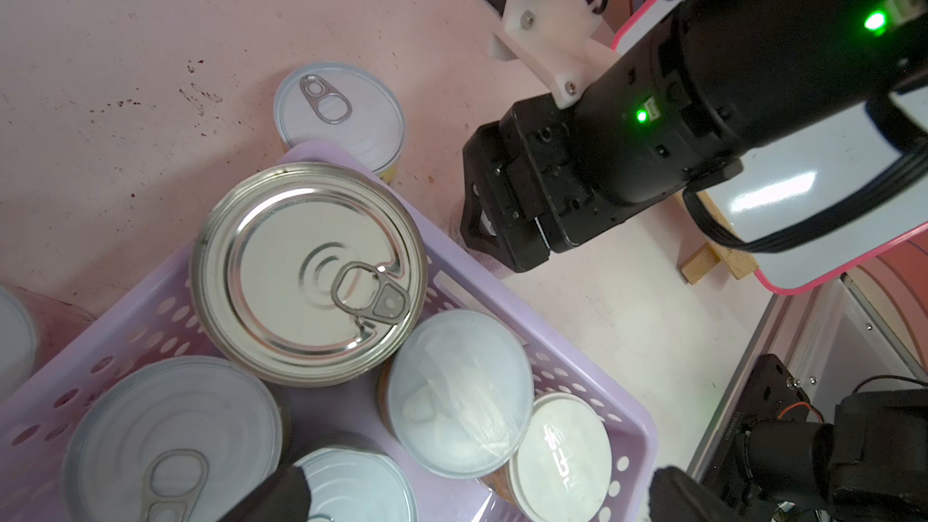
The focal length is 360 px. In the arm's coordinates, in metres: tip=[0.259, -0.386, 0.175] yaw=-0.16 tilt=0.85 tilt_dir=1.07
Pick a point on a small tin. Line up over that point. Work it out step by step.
Small tin: at (309, 257)
Spot straight below the gripper: (418, 454)
Error right in the image ≈ -0.053 m
Error up in the image ≈ 0.072 m
Image right, in the arm's axes = (cos(yaw), sin(yaw)) = (cos(-0.16), sin(-0.16)) = (0.987, -0.159)
Image up, in the arm's axes = (-sin(yaw), cos(yaw)) = (0.159, 0.987)
Move = error right × image right + error up × image up = -0.053 × (0.987, -0.159) + 0.072 × (0.159, 0.987) = (-0.041, 0.079) m
Target = tip + move = (0.259, -0.386) + (-0.041, 0.079) = (0.218, -0.307) m
Distance to move = √((-0.041)² + 0.079²) = 0.089 m
Lined up before moving (within 0.02 m)? 0.089 ≥ 0.02, so no
